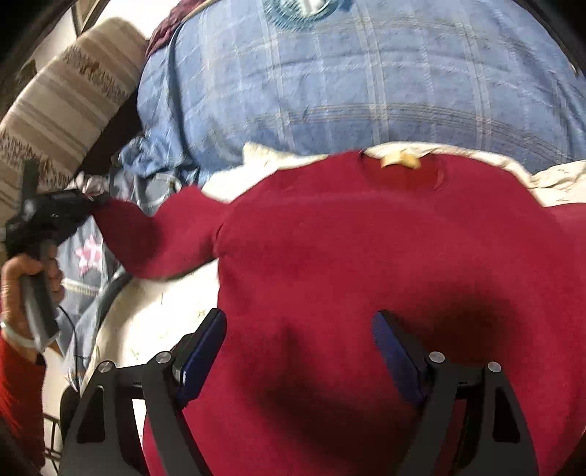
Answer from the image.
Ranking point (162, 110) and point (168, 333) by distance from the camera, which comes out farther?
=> point (162, 110)
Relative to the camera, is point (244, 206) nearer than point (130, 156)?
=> Yes
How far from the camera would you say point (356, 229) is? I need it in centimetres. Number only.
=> 16.8
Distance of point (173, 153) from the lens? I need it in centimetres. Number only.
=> 42.2
